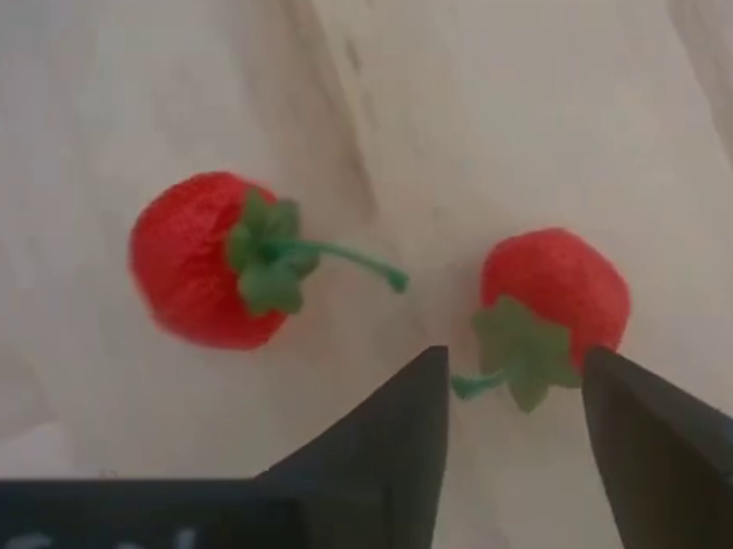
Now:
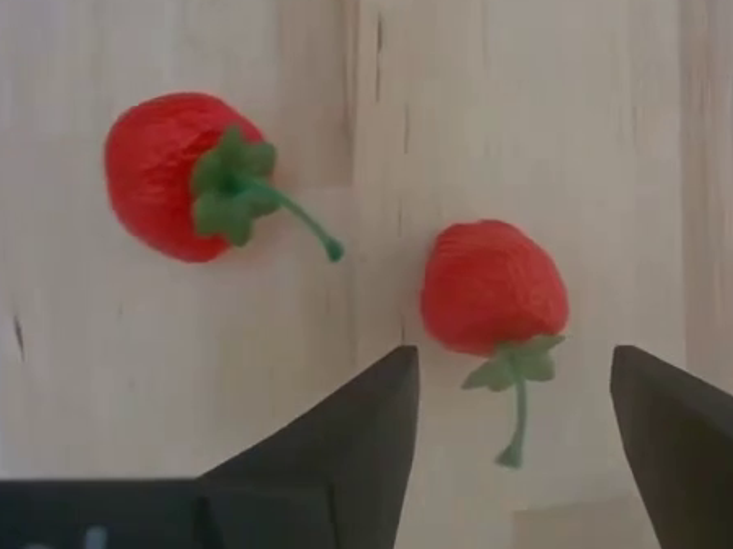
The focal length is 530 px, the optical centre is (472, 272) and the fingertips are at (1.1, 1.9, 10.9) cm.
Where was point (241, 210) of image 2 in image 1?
[286, 275]
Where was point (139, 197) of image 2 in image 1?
[182, 295]
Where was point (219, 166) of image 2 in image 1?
[250, 238]
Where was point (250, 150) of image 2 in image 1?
[274, 213]
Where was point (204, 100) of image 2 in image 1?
[212, 177]
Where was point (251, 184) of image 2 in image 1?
[287, 246]
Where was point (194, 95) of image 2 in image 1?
[201, 176]
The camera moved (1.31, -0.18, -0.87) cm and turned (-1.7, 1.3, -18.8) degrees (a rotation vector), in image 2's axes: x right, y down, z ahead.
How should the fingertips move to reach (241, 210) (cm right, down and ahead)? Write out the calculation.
In image 1: (286, 275)
Lens distortion: small
Without the rotation = (286, 275) rotated by (1.7, -1.3, 18.8) degrees = (284, 197)
Parallax in x = 284 − 241 = 43 px
Pixels from centre = 284 − 472 = -188 px
Depth = (focal length × move right − pixels from centre × move ahead) ÷ parallax = (530 × 1.31 − (-188) × (-0.87)) ÷ 43 = (694.3 − 163.56) ÷ 43 = 530.74 ÷ 43 = 12.3 cm
Right of the camera = (x − centre x) × depth ÷ focal length = (241 − 472) × 12.3 ÷ 530 = -5.4 cm
Down from the camera = (y − centre y) × depth ÷ focal length = (210 − 272) × 12.3 ÷ 530 = -1.4 cm
Offset = (right, down, depth) − fingertips = (-5.4, -1.4, 12.3) − (1.1, 1.9, 10.9) = (-6.5, -3.3, 1.4) cm
Between the fingers? no
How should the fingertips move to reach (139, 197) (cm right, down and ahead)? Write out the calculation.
In image 1: (182, 295)
Lens distortion: small
Without the rotation = (182, 295) rotated by (1.7, -1.3, 18.8) degrees = (177, 182)
Parallax in x = 177 − 139 = 38 px
Pixels from centre = 177 − 472 = -295 px
Depth = (focal length × move right − pixels from centre × move ahead) ÷ parallax = (530 × 1.31 − (-295) × (-0.87)) ÷ 38 = (694.3 − 256.65) ÷ 38 = 437.65 ÷ 38 = 11.5 cm
Right of the camera = (x − centre x) × depth ÷ focal length = (139 − 472) × 11.5 ÷ 530 = -7.2 cm
Down from the camera = (y − centre y) × depth ÷ focal length = (197 − 272) × 11.5 ÷ 530 = -1.6 cm
Offset = (right, down, depth) − fingertips = (-7.2, -1.6, 11.5) − (1.1, 1.9, 10.9) = (-8.3, -3.5, 0.6) cm
Between the fingers? no
